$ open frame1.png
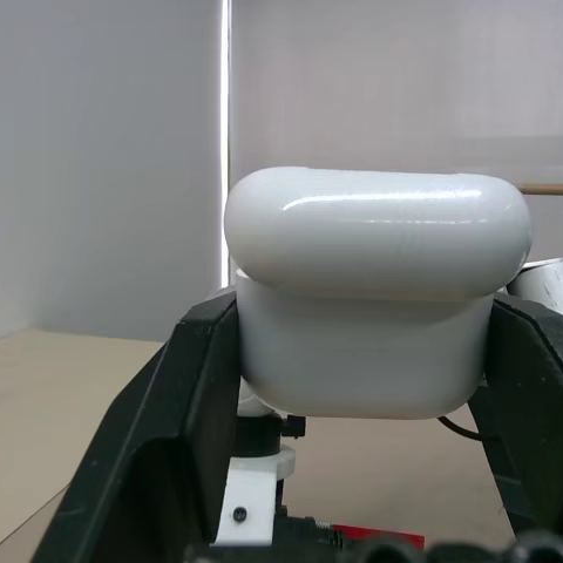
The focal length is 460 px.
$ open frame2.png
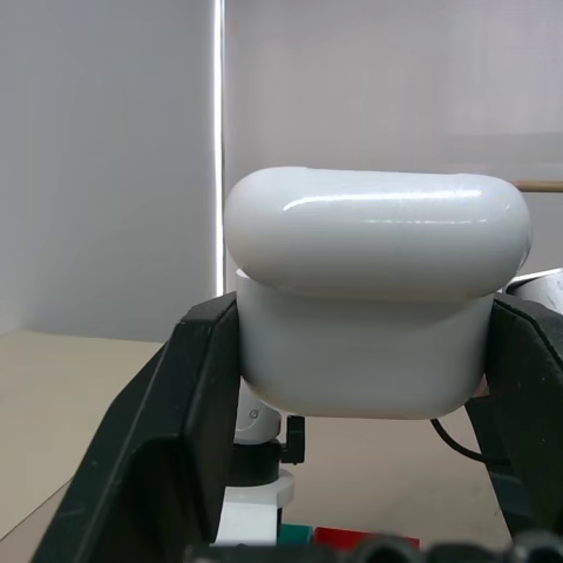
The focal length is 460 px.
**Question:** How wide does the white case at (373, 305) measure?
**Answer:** Approximately 48 millimeters.

